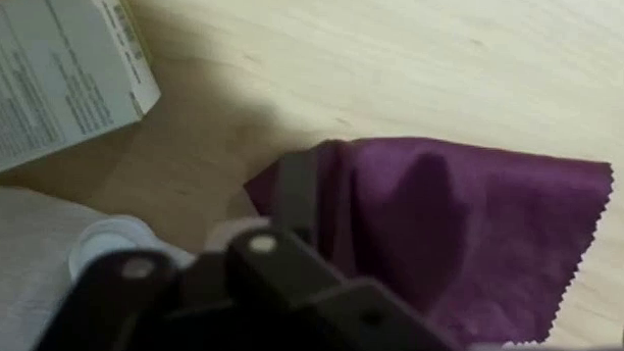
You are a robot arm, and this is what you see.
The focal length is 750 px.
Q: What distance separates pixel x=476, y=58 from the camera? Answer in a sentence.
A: From where the picture was taken, pixel x=476, y=58 is about 26.7 cm away.
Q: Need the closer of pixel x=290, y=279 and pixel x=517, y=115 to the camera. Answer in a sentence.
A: Of pixel x=290, y=279 and pixel x=517, y=115, the lower depth value goes to pixel x=290, y=279.
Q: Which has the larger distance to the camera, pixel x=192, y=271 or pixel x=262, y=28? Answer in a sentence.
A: Of the two, pixel x=192, y=271 and pixel x=262, y=28, the farther is pixel x=262, y=28.
